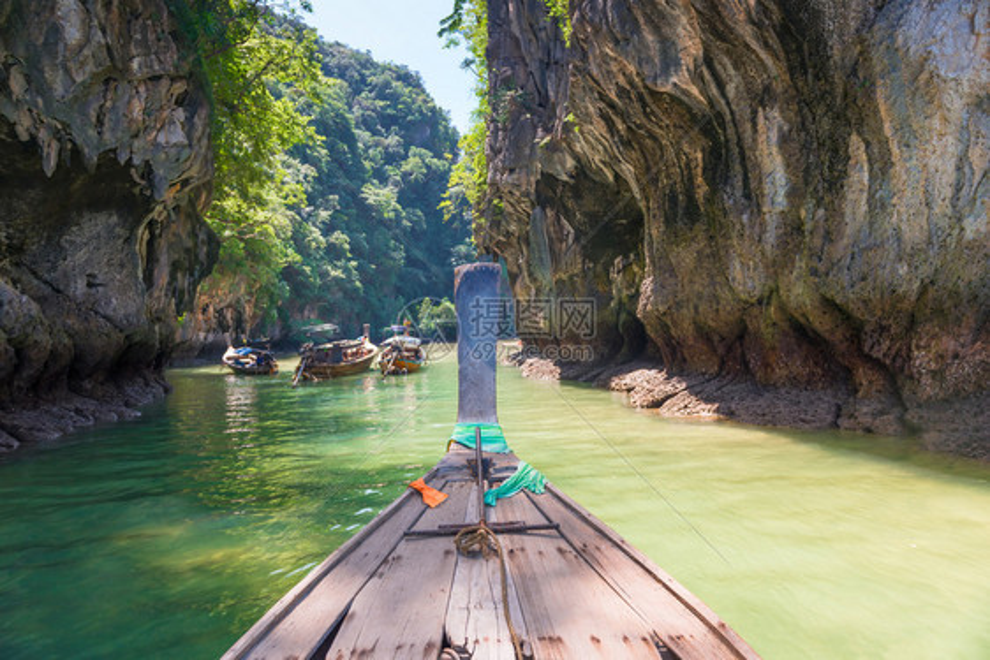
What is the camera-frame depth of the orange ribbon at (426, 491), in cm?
350.5
